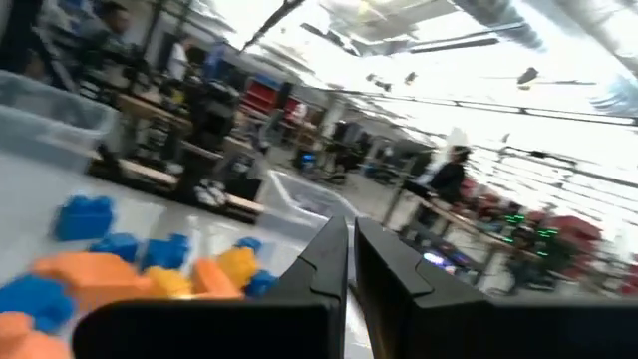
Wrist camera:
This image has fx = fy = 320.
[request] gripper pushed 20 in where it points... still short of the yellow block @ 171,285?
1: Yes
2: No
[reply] 2
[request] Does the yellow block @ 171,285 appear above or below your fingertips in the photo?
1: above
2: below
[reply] 2
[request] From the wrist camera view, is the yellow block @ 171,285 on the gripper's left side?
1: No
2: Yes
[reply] 2
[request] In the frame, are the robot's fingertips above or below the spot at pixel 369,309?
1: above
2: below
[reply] 1
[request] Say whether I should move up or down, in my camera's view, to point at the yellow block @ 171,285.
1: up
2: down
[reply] 2
